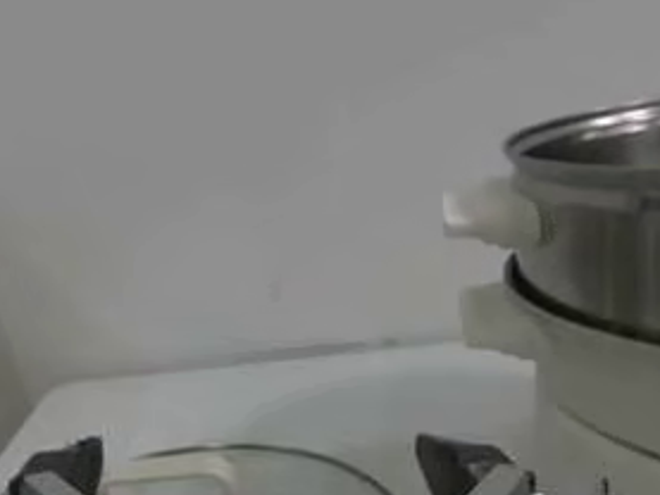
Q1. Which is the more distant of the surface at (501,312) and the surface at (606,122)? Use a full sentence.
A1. As for the surface at (501,312) and the surface at (606,122), the farther away is the surface at (606,122).

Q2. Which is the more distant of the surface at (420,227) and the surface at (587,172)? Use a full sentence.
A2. As for the surface at (420,227) and the surface at (587,172), the farther away is the surface at (420,227).

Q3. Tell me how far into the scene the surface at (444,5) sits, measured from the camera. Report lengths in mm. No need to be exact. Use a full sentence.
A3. The camera is separated from the surface at (444,5) by 700 mm.

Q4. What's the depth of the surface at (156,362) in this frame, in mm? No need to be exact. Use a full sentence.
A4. Measured from the camera, the surface at (156,362) is 766 mm away.

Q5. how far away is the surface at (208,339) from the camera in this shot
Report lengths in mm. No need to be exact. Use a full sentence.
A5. The z-distance from the camera to the surface at (208,339) is 764 mm.

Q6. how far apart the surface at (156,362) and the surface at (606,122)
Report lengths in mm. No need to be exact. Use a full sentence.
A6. The direct distance between the surface at (156,362) and the surface at (606,122) works out to 467 mm.

